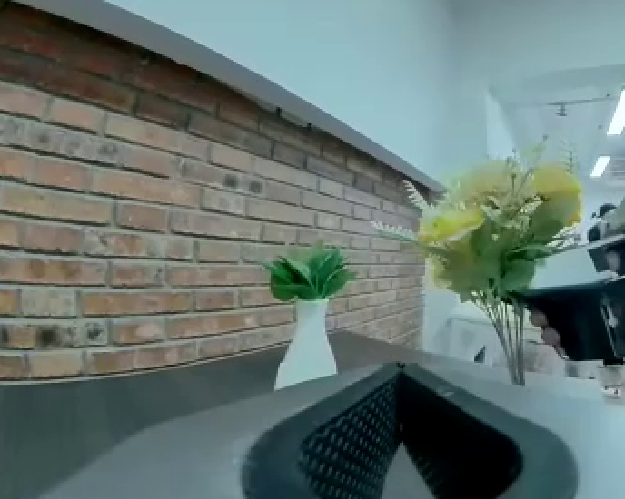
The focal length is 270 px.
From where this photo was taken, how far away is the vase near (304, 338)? About 0.484 m from the camera.
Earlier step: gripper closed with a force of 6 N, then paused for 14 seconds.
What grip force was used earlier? 6 N
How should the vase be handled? Grip it gently around its body and keep it upright so it doesn't tip over.
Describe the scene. A white vase with green leaves stands on a grey surface beside a brick wall. To the right, a dark gripper-like tool is by a bunch of yellow flowers, with a hand near it. Black textured gripper jaws are in the foreground, and bright ceiling lights show in the background.
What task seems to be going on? Someone seems to be arranging artificial flowers, perhaps to put them in a vase.
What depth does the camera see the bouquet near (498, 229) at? It's roughly 0.157 m from the lens.
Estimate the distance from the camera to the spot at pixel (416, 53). The spot at pixel (416, 53) sits about 1.068 m away.
